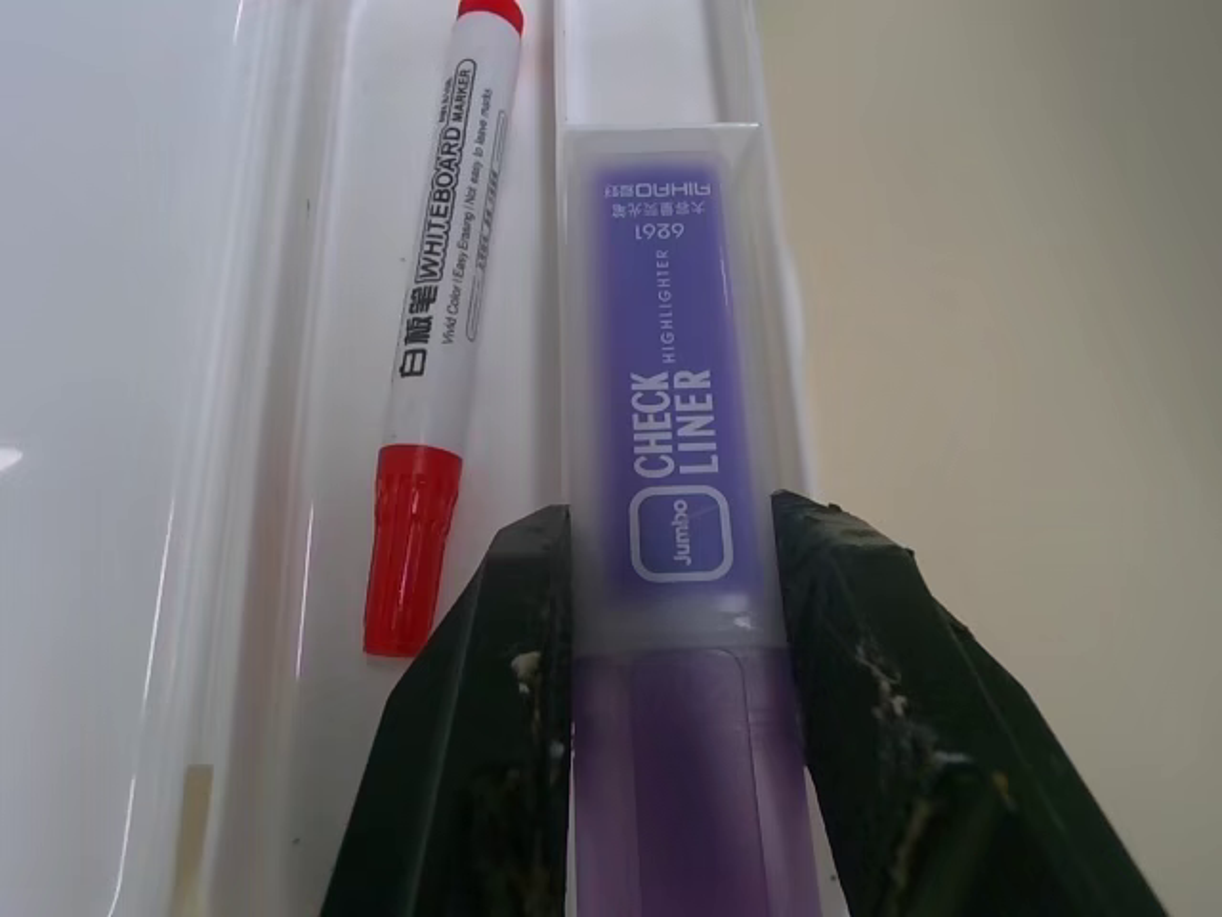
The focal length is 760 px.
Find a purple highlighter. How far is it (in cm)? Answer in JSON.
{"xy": [694, 826], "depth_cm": 8.0}
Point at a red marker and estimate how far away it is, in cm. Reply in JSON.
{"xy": [440, 329], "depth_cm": 12.7}
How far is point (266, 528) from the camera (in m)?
0.116
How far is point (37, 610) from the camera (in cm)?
9.4
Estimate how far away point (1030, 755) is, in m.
0.057
